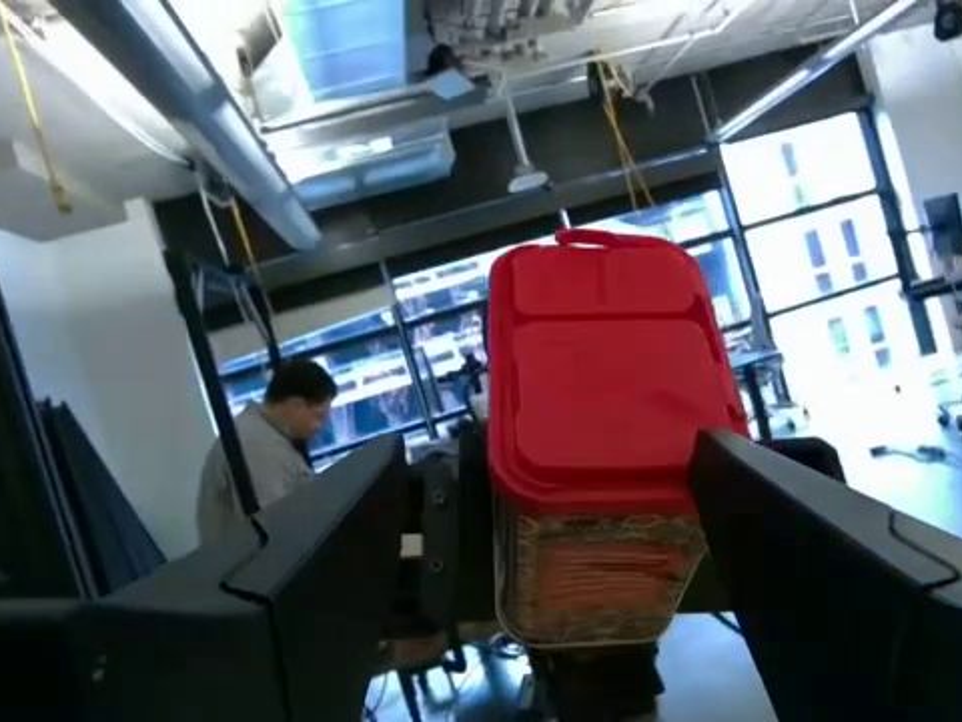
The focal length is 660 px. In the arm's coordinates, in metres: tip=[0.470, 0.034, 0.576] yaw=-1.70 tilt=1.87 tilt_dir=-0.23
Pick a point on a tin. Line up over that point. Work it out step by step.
Tin: pixel (598, 430)
Spot straight below the gripper: (566, 469)
Offset right in the image ≈ 0.006 m
Offset up in the image ≈ -0.011 m (measured in the arm's xy plane; from this camera angle, the point appears above the landing spot)
Image right, in the arm's axes = (cos(yaw), sin(yaw)) = (cos(-1.70), sin(-1.70)) = (-0.129, -0.992)
Image up, in the arm's axes = (-sin(yaw), cos(yaw)) = (0.992, -0.129)
Move = offset right × image right + offset up × image up = 0.006 × (-0.129, -0.992) + (-0.011) × (0.992, -0.129) = (-0.012, -0.005) m
Target = tip + move = (0.470, 0.034) + (-0.012, -0.005) = (0.458, 0.029) m
Distance to move = √((-0.012)² + (-0.005)²) = 0.013 m
Lined up already (within 0.02 m)? 0.013 < 0.02, so yes
